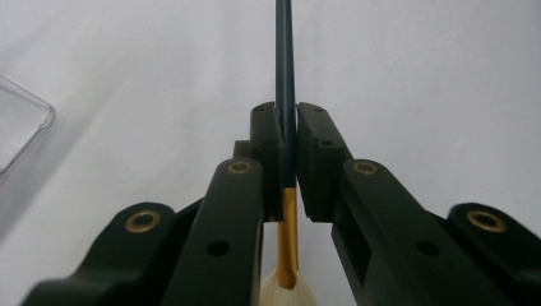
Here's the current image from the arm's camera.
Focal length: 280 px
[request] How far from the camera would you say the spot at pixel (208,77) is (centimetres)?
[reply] 17.0 cm.
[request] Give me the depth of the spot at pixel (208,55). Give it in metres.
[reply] 0.173 m.
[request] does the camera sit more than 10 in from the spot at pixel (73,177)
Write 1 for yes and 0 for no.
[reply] 0
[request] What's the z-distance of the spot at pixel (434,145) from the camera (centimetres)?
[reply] 16.9 cm.
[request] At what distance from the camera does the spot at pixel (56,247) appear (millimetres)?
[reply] 142 mm.
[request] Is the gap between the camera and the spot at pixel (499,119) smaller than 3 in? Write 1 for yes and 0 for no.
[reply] 0
